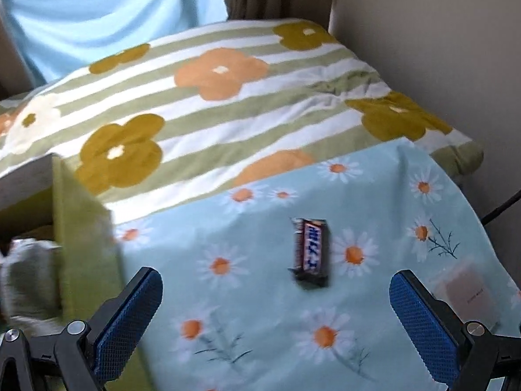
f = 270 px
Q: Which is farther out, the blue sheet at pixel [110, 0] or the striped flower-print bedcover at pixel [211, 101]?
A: The blue sheet
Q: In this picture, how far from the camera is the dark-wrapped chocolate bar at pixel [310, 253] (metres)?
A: Approximately 0.272 metres
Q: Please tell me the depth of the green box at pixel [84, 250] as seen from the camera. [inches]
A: Approximately 7.2 inches
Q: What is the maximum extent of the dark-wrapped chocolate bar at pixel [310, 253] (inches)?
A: Approximately 3.0 inches
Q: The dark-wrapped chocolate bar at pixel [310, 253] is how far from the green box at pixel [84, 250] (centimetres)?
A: Approximately 21.7 centimetres
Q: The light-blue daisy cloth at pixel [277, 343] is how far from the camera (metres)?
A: Approximately 0.234 metres
